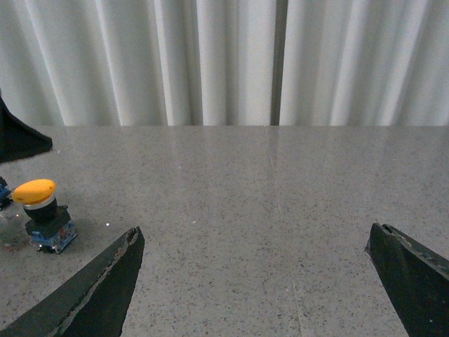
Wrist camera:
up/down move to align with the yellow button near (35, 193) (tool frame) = 3.5 inches down
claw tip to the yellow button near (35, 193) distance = 10.4 inches
